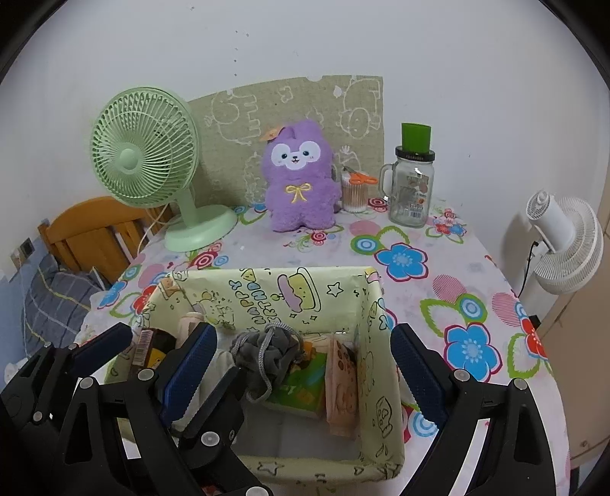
farther item, the spot at (337,197) vs the desk at (439,243) = spot at (337,197)
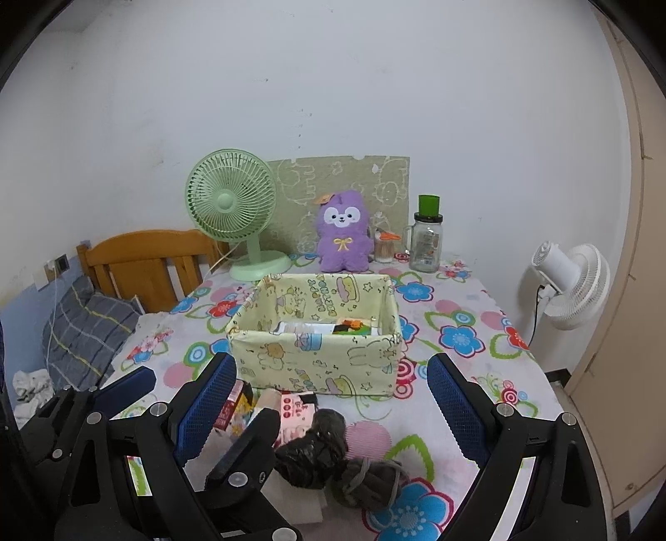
farther item, the spot at (407,480) vs the spot at (252,254) = spot at (252,254)
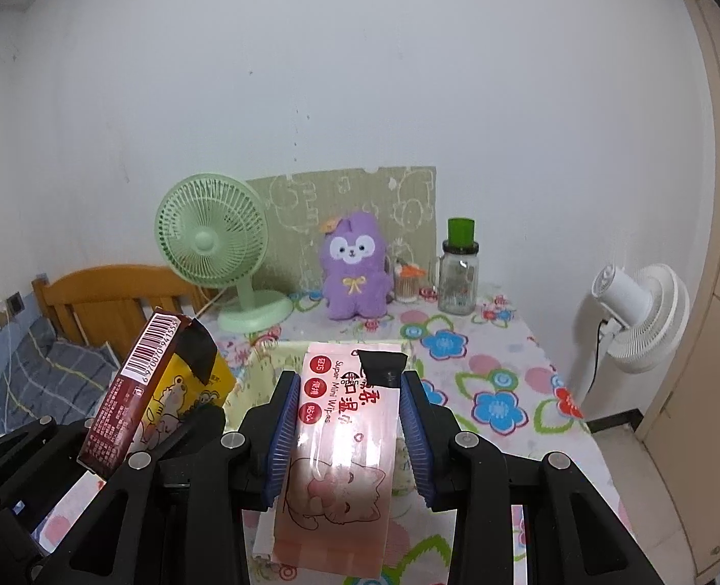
farther item, the pink wet wipes pack at (344,441) vs the green fan at (212,247) = green fan
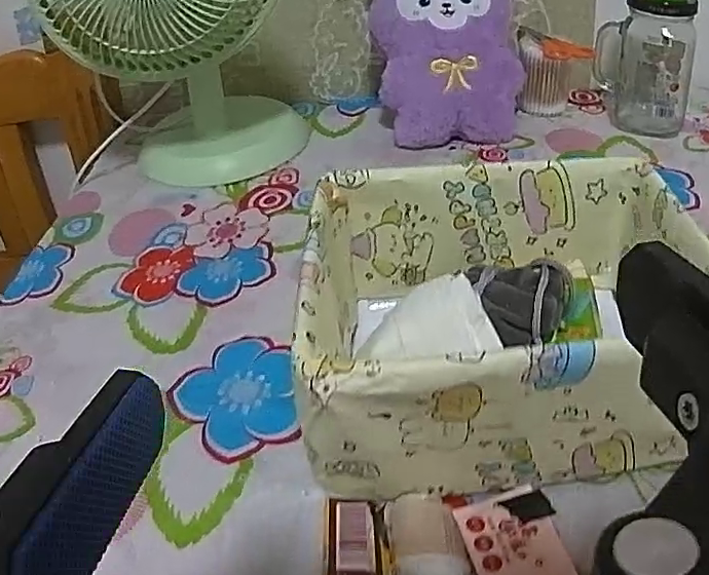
farther item, the spot at (43,332) vs the spot at (699,45) = spot at (699,45)
